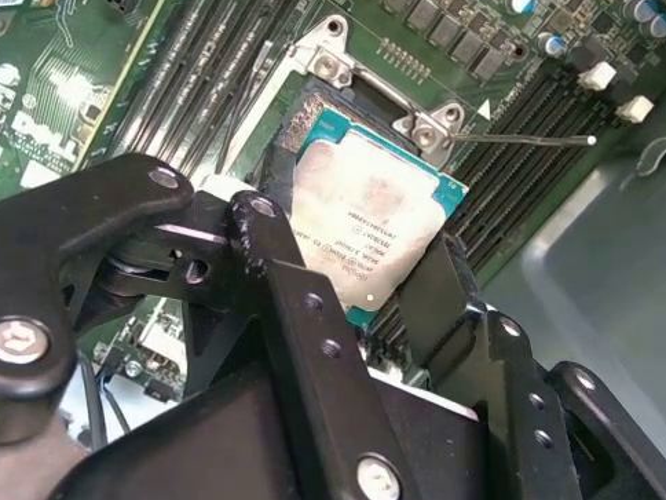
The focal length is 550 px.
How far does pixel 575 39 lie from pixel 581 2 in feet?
0.04

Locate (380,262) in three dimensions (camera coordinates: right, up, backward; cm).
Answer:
(1.3, -0.3, -14.9)

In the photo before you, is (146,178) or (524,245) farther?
(524,245)

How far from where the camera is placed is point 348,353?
0.261ft

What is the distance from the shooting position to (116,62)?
20.2 centimetres

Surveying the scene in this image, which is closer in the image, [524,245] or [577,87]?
[577,87]

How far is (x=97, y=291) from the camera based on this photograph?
3.75 inches

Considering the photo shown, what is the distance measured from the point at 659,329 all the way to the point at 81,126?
0.710 ft

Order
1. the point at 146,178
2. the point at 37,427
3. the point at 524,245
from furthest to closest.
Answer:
the point at 524,245, the point at 146,178, the point at 37,427

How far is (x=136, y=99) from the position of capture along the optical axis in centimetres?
20.5

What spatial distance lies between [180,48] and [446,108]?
103 mm

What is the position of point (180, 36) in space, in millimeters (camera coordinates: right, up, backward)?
(-55, 78, -196)

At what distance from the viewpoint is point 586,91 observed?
0.653 feet

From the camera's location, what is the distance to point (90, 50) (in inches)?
7.87

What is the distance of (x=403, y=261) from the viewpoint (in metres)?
0.15

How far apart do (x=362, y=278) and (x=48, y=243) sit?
9.1cm

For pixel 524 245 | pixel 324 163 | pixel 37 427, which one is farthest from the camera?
pixel 524 245

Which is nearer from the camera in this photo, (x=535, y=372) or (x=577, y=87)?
(x=535, y=372)

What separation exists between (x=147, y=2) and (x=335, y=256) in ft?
0.40

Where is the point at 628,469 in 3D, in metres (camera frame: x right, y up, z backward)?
(0.052, -0.039, -0.097)

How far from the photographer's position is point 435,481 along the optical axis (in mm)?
75

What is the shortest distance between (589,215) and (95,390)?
8.80 inches

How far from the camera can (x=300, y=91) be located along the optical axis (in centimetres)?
20.7
